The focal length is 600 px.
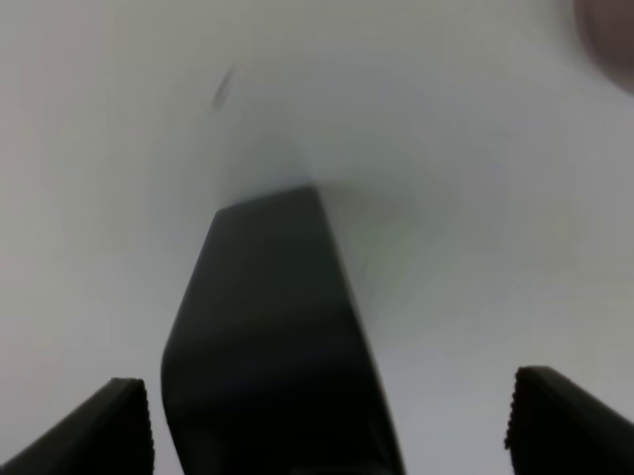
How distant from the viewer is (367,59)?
17.7 cm

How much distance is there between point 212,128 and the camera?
177 mm

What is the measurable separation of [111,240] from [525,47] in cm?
13.8

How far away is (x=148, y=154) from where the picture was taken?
0.581 feet

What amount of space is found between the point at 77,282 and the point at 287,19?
10.1 cm

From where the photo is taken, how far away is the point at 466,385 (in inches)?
8.43

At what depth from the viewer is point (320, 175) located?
0.186 m

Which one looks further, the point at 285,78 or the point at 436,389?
the point at 436,389

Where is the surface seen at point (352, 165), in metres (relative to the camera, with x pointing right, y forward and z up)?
(0.011, 0.186, 0.021)

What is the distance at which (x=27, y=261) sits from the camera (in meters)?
0.182

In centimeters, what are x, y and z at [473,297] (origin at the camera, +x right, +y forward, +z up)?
(5.3, 20.5, -2.2)

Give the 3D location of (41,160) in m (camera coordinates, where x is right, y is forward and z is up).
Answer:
(-0.079, 0.174, 0.021)

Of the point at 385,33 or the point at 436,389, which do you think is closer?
the point at 385,33

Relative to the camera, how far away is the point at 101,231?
0.597 feet

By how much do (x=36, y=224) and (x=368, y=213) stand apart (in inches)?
3.92

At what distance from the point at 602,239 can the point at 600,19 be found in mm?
71

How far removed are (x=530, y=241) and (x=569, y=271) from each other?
0.73 inches

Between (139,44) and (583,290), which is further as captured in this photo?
(583,290)

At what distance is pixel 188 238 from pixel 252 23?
66 millimetres

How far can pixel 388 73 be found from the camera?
179 mm

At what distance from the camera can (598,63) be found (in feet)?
0.612
